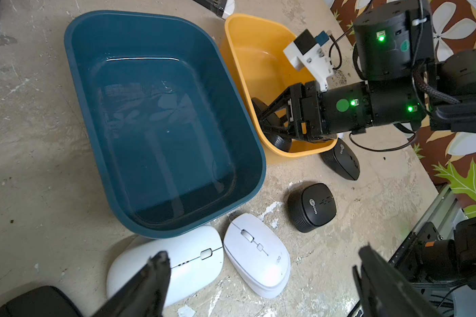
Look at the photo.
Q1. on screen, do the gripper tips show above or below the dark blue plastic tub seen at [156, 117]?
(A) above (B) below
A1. (B) below

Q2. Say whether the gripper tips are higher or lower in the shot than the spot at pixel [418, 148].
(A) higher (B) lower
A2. (B) lower

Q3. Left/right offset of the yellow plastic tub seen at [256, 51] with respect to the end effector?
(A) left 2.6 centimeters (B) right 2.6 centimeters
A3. (A) left 2.6 centimeters

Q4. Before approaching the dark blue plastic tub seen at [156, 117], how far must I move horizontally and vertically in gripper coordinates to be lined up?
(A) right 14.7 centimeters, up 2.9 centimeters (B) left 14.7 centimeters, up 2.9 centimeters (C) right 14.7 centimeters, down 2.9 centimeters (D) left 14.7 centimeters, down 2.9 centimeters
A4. (D) left 14.7 centimeters, down 2.9 centimeters

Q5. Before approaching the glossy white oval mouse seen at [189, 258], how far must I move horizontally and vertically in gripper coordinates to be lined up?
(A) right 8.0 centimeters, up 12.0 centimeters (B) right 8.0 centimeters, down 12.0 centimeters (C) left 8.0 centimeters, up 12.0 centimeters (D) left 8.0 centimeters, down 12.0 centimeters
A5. (D) left 8.0 centimeters, down 12.0 centimeters

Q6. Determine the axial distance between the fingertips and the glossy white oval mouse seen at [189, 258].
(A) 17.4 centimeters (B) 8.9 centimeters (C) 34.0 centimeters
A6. (B) 8.9 centimeters

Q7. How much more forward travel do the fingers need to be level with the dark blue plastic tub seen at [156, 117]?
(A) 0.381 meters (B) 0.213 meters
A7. (B) 0.213 meters

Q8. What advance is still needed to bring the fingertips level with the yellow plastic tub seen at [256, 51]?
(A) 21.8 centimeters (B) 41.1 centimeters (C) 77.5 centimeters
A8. (B) 41.1 centimeters

